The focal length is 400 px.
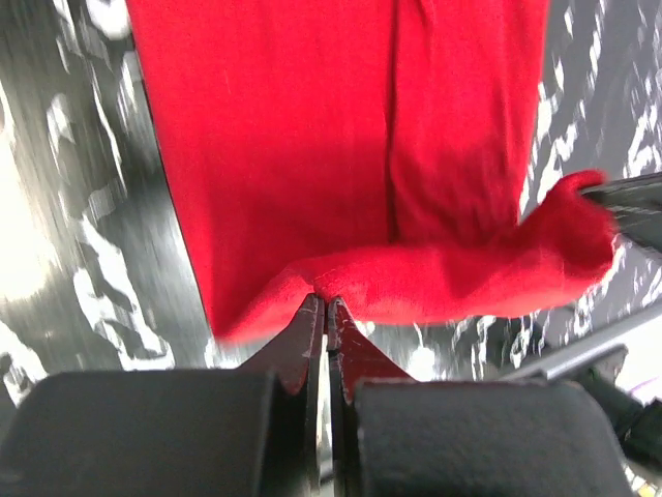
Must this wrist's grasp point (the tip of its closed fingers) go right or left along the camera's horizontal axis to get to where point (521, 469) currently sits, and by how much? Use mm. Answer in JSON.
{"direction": "right", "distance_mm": 16}

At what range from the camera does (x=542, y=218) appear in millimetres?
239

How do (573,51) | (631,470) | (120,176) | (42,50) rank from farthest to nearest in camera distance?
(631,470), (573,51), (120,176), (42,50)

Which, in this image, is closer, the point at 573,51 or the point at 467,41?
the point at 467,41

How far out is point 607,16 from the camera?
0.290m

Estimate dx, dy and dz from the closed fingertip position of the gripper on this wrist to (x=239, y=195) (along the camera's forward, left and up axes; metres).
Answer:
(0.055, 0.045, 0.048)

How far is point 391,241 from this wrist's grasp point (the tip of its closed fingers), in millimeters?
119

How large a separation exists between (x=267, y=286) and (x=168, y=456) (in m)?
0.184

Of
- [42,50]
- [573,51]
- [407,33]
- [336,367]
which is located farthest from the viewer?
[573,51]

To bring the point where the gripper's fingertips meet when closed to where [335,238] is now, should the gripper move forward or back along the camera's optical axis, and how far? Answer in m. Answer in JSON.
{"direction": "forward", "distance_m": 0.088}

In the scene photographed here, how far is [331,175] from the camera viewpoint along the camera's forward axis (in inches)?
8.81

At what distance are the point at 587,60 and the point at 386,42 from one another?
18.5 cm

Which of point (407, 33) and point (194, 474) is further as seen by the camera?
point (407, 33)

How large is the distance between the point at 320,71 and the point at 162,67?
74 mm

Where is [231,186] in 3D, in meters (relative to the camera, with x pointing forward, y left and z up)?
(0.201, 0.051, 0.033)

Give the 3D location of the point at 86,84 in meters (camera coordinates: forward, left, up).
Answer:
(0.161, 0.100, 0.068)

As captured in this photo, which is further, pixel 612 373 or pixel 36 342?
pixel 612 373

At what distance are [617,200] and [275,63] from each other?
0.638 feet

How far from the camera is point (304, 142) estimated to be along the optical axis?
0.689 feet

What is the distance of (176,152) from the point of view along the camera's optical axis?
18.5 cm

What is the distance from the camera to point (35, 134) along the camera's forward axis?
16.0cm

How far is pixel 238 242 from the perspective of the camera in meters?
0.213

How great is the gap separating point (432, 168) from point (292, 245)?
0.330 ft

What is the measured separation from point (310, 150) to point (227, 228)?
0.060m

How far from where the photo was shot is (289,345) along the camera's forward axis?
0.094 metres

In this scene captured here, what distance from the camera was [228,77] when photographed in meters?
0.182

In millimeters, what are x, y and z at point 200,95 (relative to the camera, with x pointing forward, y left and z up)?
(180, 59, 70)
